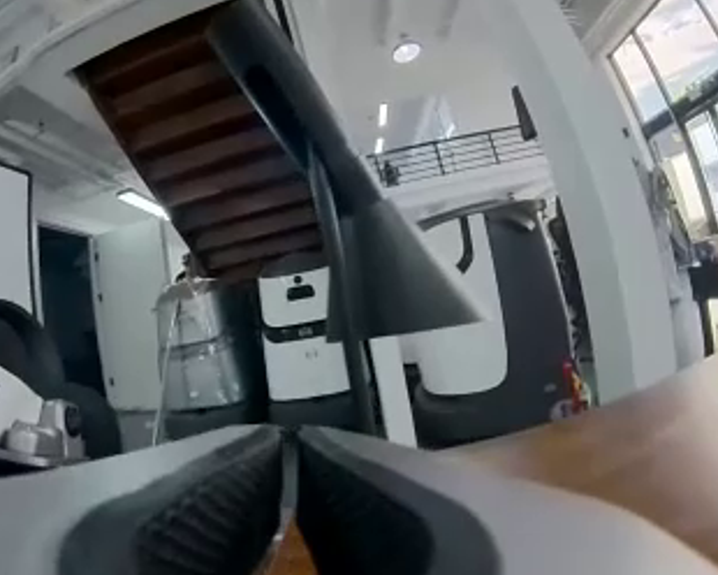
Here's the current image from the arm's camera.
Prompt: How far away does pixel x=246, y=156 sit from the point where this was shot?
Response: 7.5 ft

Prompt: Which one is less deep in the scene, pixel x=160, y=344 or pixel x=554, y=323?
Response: pixel x=554, y=323

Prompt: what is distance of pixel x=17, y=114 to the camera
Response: 5.0 ft

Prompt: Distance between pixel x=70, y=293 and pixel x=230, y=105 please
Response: 9.6 ft

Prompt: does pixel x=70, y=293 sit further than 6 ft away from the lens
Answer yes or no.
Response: yes

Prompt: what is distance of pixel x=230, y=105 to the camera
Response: 6.5 ft

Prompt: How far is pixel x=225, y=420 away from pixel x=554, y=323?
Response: 6.5 ft

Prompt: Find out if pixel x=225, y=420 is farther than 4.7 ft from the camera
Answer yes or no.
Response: yes

